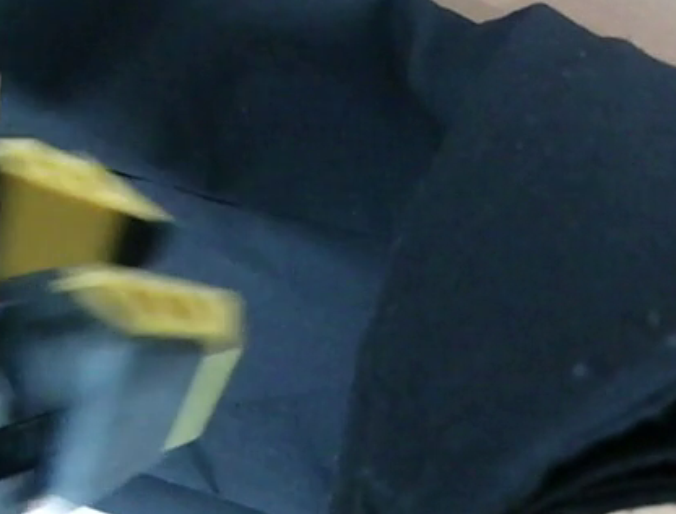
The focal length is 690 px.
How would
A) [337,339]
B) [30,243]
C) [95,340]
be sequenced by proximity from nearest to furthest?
[95,340] → [30,243] → [337,339]

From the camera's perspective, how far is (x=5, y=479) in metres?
0.127

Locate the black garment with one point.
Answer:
(658, 249)

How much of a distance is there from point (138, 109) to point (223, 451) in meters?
0.143

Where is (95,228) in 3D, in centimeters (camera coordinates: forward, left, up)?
(18.1, 6.7, 0.7)

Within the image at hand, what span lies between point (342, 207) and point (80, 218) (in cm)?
10.9

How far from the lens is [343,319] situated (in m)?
0.262

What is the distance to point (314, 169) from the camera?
0.260 m

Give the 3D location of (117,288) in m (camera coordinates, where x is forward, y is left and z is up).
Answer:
(0.148, 0.049, -0.007)

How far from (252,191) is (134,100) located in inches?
2.50

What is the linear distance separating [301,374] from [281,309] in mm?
26

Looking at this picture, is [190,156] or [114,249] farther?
[190,156]

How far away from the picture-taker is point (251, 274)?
0.267 meters

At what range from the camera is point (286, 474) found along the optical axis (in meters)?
0.268

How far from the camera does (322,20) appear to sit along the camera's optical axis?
9.85 inches

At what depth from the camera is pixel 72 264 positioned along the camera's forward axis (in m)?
0.179

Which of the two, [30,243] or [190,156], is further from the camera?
[190,156]

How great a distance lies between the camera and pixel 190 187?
0.885ft
